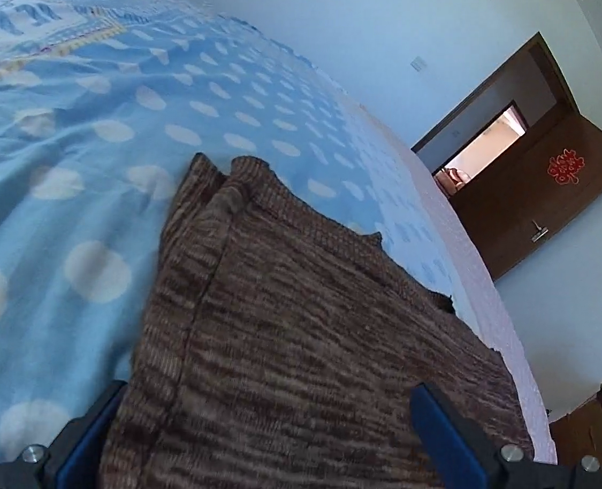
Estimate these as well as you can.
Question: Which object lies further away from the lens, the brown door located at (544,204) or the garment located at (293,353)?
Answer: the brown door

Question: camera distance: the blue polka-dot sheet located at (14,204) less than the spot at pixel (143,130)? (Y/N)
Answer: Y

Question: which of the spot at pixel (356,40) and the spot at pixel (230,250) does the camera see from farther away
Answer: the spot at pixel (356,40)

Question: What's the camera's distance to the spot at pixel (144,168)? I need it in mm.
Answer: 175 mm

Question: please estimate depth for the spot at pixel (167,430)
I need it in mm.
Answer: 80 mm

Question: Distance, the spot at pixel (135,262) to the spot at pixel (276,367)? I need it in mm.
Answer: 77 mm

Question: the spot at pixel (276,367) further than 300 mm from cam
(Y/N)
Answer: N

